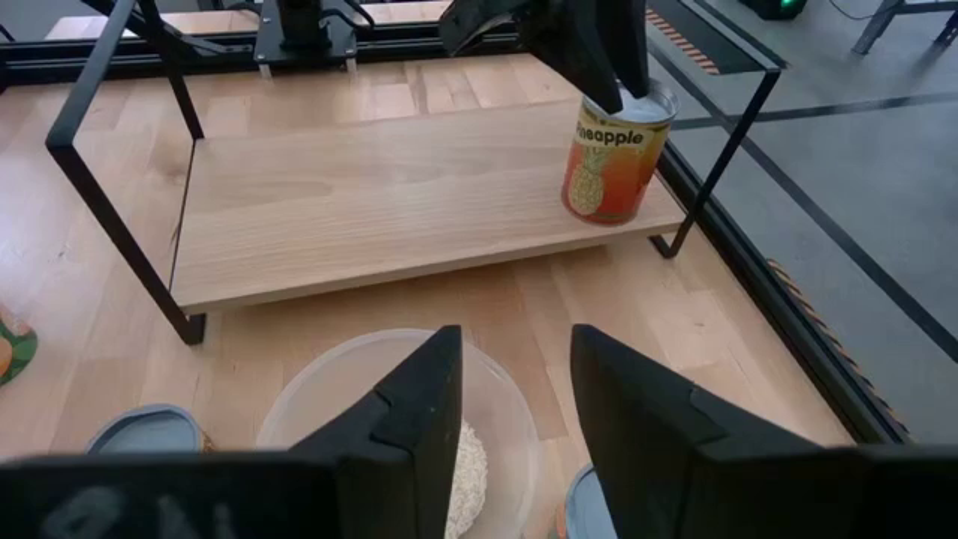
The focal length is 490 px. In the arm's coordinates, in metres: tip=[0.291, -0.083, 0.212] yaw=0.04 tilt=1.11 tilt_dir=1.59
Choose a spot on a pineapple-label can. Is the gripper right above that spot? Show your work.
Pineapple-label can: at (614, 150)
Spot straight below the gripper: below the picture
Gap right in the picture ≈ 0.091 m
Gap up in the picture ≈ 0.242 m
Picture right, in the arm's axes = (cos(yaw), sin(yaw)) = (cos(0.04), sin(0.04)) = (0.999, 0.040)
Picture up, in the arm's axes = (-sin(yaw), cos(yaw)) = (-0.040, 0.999)
Move = gap right · picture right + gap up · picture up = 0.091 · (0.999, 0.040) + 0.242 · (-0.040, 0.999) = (0.081, 0.245) m
Target = tip + move = (0.291, -0.083) + (0.081, 0.245) = (0.372, 0.162) m
Length of the move = √(0.081² + 0.245²) = 0.258 m
Lined up (within 0.02 m)? 0.258 ≥ 0.02, so no
